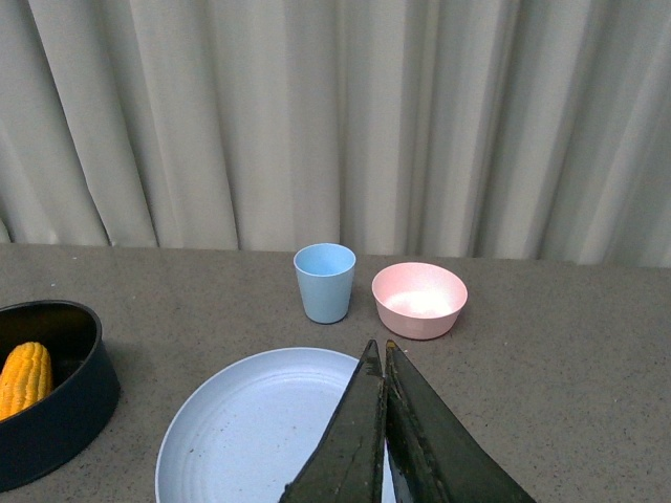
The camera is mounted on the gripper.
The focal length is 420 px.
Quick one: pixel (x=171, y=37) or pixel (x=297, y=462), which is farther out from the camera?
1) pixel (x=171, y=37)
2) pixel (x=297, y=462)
1)
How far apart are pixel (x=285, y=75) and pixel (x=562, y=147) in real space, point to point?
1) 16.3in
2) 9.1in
1)
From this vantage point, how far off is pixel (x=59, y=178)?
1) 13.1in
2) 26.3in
2)
